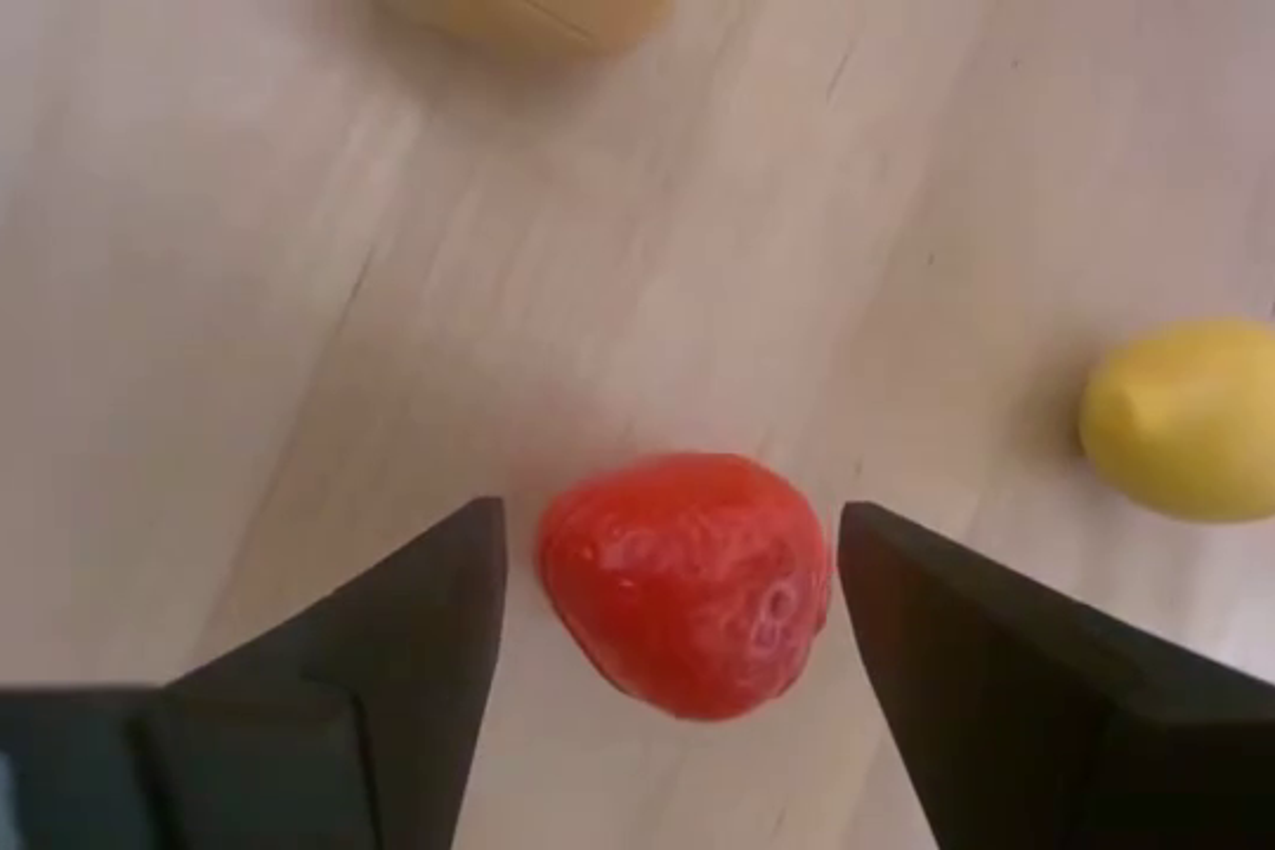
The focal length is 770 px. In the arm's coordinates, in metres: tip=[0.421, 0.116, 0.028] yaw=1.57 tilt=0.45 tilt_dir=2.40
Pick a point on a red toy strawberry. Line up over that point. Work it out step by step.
Red toy strawberry: pixel (688, 586)
Where the gripper would land: (672, 548)
Error right in the image ~ 0.002 m
Error up in the image ~ -0.006 m
Image right, in the arm's axes = (cos(yaw), sin(yaw)) = (cos(1.57), sin(1.57)) = (0.001, 1.000)
Image up, in the arm's axes = (-sin(yaw), cos(yaw)) = (-1.000, 0.001)
Move = error right * image right + error up * image up = 0.002 * (0.001, 1.000) + (-0.006) * (-1.000, 0.001) = (0.006, 0.002) m
Target = tip + move = (0.421, 0.116) + (0.006, 0.002) = (0.427, 0.118) m
Distance to move = sqrt(0.006**2 + 0.002**2) = 0.006 m
Already lined up (within 0.02 m)? 0.006 < 0.02, so yes
